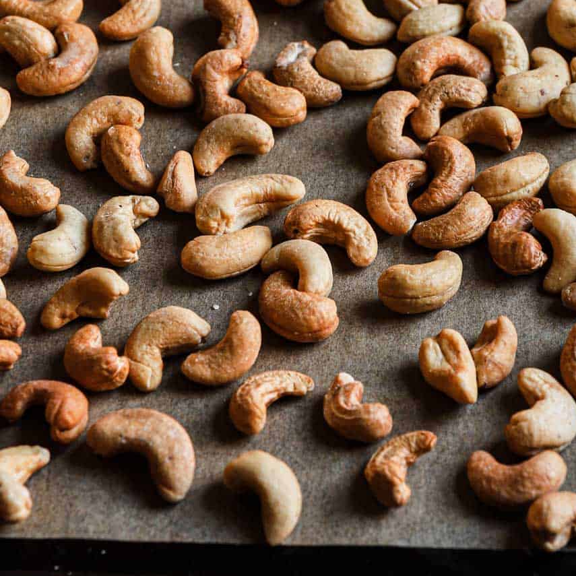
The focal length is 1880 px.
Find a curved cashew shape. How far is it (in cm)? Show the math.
Location: (150, 445)
Edges: (100, 417), (193, 474)
Size in pixels = sqrt((193 - 100)**2 + (474 - 417)**2) = 109 px
Real size ~ 2.6 cm
Distance from the camera = focal length * real size / size in pixels = 1880 * 2.6 / 109 = 44.8 cm
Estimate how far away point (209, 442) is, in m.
0.460
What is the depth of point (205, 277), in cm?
48.4
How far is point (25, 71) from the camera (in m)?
0.521
